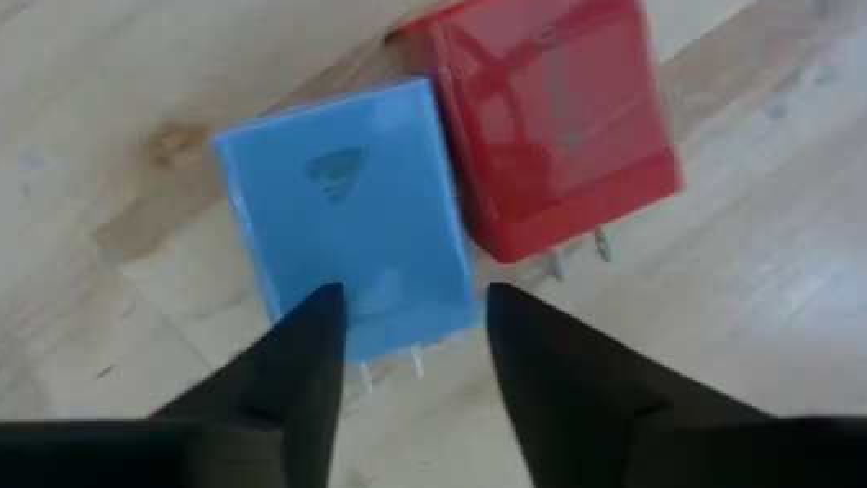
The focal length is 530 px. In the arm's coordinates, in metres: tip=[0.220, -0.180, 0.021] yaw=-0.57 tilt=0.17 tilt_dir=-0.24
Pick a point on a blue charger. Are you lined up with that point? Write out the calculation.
Blue charger: at (335, 167)
Going straight down, the gripper lands at: (407, 292)
Offset right in the image ~ -0.014 m
Offset up in the image ~ 0.028 m
Image right, in the arm's axes = (cos(yaw), sin(yaw)) = (cos(-0.57), sin(-0.57)) = (0.842, -0.540)
Image up, in the arm's axes = (-sin(yaw), cos(yaw)) = (0.540, 0.842)
Move = offset right * image right + offset up * image up = -0.014 * (0.842, -0.540) + 0.028 * (0.540, 0.842) = (0.003, 0.031) m
New position = tip + move = (0.220, -0.180) + (0.003, 0.031) = (0.223, -0.149) m
Length of the move = sqrt(0.003**2 + 0.031**2) = 0.031 m
Lined up (within 0.02 m)? 0.031 >= 0.02, so no
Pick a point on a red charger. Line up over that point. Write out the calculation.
Red charger: at (535, 54)
Going straight down, the gripper lands at: (407, 292)
Offset right in the image ~ 0.026 m
Offset up in the image ~ 0.049 m
Image right, in the arm's axes = (cos(yaw), sin(yaw)) = (cos(-0.57), sin(-0.57)) = (0.842, -0.540)
Image up, in the arm's axes = (-sin(yaw), cos(yaw)) = (0.540, 0.842)
Move = offset right * image right + offset up * image up = 0.026 * (0.842, -0.540) + 0.049 * (0.540, 0.842) = (0.048, 0.027) m
New position = tip + move = (0.220, -0.180) + (0.048, 0.027) = (0.268, -0.153) m
Length of the move = sqrt(0.048**2 + 0.027**2) = 0.055 m
Lined up already (within 0.02 m)? 0.055 >= 0.02, so no
